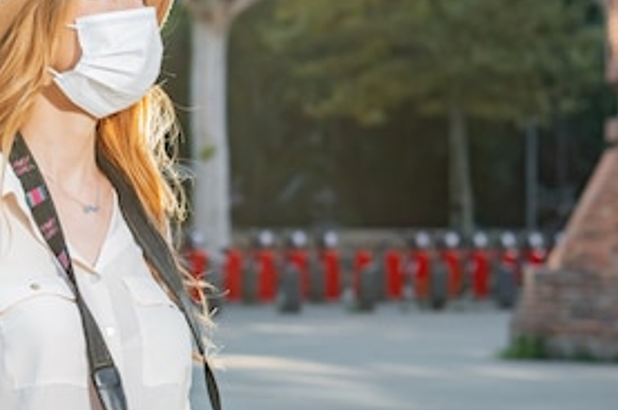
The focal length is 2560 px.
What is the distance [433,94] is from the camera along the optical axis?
182 ft

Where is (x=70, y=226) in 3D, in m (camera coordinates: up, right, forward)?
(-0.03, -0.34, 3.66)

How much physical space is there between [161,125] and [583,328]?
19.8 meters

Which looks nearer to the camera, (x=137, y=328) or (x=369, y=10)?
(x=137, y=328)

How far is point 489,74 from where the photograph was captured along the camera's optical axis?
5284 cm

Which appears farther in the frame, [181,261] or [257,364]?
[257,364]

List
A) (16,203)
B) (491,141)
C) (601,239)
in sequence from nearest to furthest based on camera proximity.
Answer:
1. (16,203)
2. (601,239)
3. (491,141)

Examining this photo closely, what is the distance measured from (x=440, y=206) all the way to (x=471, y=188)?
1224 millimetres

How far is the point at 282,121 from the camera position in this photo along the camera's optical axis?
5960 centimetres

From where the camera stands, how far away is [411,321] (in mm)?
34163

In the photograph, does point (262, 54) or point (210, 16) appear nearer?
point (210, 16)

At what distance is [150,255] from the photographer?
3744mm

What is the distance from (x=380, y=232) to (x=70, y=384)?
4825 centimetres

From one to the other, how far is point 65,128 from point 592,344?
20028 millimetres

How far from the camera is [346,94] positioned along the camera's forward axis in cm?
5317

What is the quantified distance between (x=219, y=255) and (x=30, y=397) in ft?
123

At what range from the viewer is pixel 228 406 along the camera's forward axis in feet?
57.2

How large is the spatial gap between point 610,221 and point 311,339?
234 inches

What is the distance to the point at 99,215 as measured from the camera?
3.72 m

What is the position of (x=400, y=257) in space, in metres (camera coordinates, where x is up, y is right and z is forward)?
(-0.85, 1.49, 41.78)

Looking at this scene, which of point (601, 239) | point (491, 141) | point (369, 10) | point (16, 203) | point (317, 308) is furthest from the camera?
point (491, 141)

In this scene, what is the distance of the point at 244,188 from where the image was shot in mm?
59709

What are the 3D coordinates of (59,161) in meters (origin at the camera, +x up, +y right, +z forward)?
(0.06, -0.36, 3.71)
